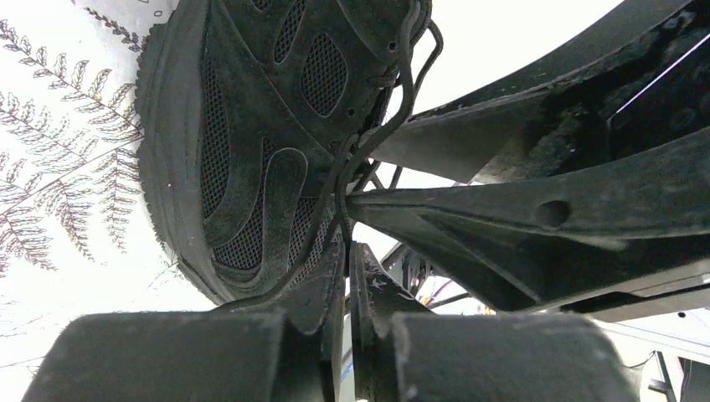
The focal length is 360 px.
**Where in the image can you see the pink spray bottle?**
No pink spray bottle visible.

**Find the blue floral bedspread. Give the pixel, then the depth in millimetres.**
Not visible.

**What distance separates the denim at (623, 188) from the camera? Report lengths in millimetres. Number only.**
Not in frame.

